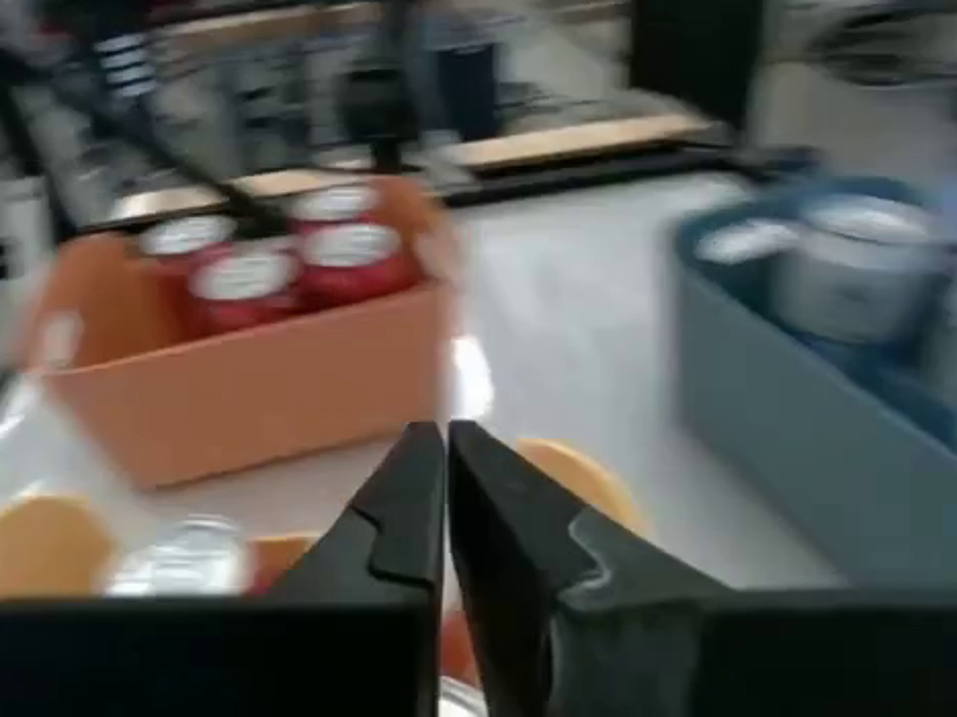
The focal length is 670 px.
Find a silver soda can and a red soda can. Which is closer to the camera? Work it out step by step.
Silver soda can: pixel (861, 267), depth ≈ 36.9 cm
Red soda can: pixel (337, 205), depth ≈ 48.8 cm
Depths: 36.9 < 48.8
Closer: silver soda can
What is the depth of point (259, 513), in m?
0.43
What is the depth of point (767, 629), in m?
0.04
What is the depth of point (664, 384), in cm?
47.7
